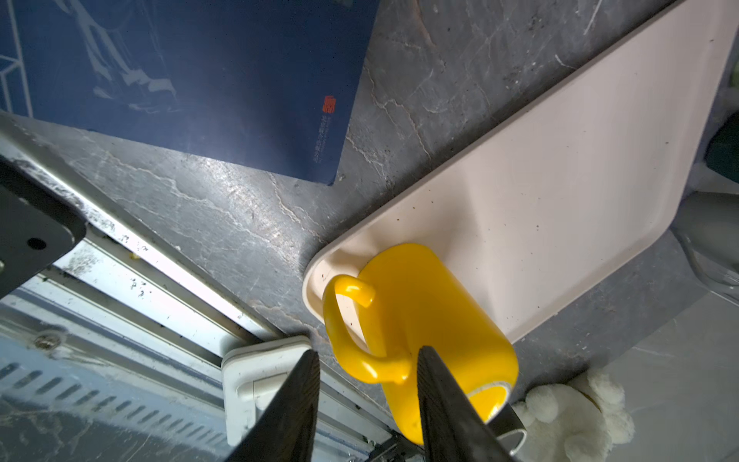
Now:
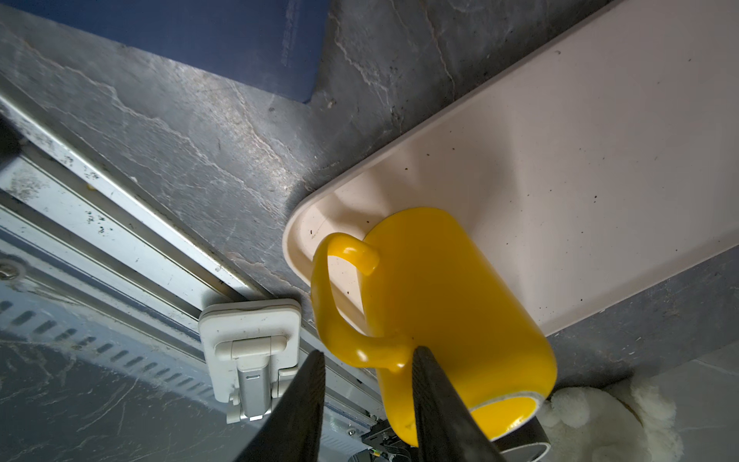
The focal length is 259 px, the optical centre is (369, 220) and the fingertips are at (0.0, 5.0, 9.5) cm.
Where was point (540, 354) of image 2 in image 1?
[504, 350]
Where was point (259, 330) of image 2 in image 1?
[276, 368]
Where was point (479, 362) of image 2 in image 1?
[459, 362]
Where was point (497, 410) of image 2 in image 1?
[479, 400]
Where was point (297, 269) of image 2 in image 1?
[312, 307]
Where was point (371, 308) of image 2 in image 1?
[371, 334]
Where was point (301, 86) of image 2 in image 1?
[327, 174]
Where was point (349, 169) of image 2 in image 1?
[357, 224]
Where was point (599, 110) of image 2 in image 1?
[532, 166]
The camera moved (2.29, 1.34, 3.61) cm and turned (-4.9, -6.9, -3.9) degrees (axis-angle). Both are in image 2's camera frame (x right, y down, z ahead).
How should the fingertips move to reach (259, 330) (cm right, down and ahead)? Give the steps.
Match in image 1: (276, 368)
Lens distortion: small
Without the rotation = (276, 368) rotated by (4.9, 6.9, 3.9) degrees = (305, 330)
Shift in x = 305 - 259 = 46 px
Pixels from centre = 305 - 369 = -64 px
Depth = (focal length · move right - pixels from centre · move ahead) / shift = (259 · 2.29 - (-64) · 3.61) / 46 = (593.11 - (-231.04)) / 46 = 824.15 / 46 = 17.9 cm
Right of the camera ≈ -7.6 cm
Down from the camera ≈ 7.1 cm
From the fingertips = (right, down, depth) - fingertips = (-7.6, 7.1, 17.9) - (0.0, 5.0, 9.5) = (-7.6, 2.1, 8.4) cm
Between the fingers? no
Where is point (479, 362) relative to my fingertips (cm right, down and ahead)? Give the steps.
Match in image 1: (459, 362)
Lens distortion: small, but non-square pixels can throw off triangulation
Estimated depth ≈ 9.5 cm
Right of the camera ≈ 4.0 cm
Down from the camera ≈ 4.9 cm
From the fingertips = (right, down, depth) - fingertips = (4.0, 4.9, 9.5) - (0.0, 5.0, 9.5) = (4.0, -0.1, 0.0) cm
Between the fingers? maybe
